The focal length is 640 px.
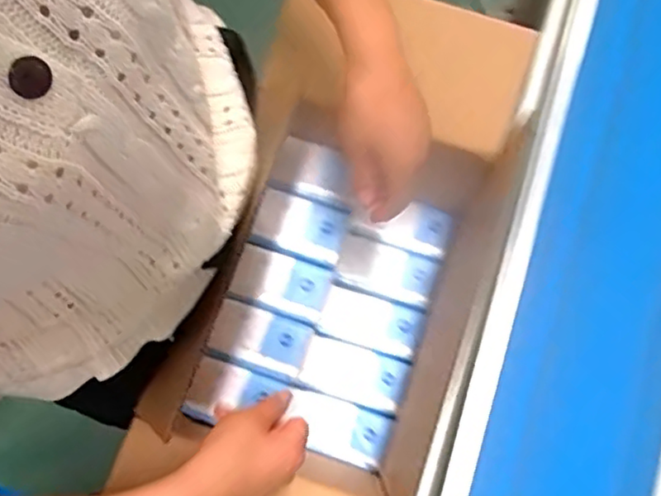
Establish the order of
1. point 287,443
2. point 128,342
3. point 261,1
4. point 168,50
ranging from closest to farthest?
point 168,50 → point 128,342 → point 287,443 → point 261,1

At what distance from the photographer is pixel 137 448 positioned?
550 millimetres

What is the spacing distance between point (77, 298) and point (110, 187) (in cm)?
9.6

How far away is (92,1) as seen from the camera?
23.4cm

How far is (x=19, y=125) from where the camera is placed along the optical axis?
0.721 ft

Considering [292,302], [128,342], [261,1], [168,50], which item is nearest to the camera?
[168,50]

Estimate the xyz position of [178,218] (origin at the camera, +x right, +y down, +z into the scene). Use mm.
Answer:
(-82, -16, 340)

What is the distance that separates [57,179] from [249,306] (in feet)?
1.45

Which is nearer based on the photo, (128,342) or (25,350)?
(25,350)

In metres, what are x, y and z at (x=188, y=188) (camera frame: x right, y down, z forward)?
(-0.075, -0.031, 0.335)

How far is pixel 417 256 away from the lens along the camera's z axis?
753 mm

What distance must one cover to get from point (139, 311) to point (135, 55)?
189 mm

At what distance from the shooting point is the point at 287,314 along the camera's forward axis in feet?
2.20

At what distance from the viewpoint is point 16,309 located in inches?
12.59

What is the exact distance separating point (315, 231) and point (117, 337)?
0.31 metres

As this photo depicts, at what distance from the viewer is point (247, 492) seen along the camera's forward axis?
431mm

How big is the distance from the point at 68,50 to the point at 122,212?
0.258 feet

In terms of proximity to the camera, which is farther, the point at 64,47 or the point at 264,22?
the point at 264,22

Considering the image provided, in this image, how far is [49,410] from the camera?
133.3 cm

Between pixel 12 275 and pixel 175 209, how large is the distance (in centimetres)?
10.4

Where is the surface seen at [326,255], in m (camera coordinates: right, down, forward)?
(-0.004, 0.008, 0.676)

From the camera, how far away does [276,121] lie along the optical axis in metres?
0.51
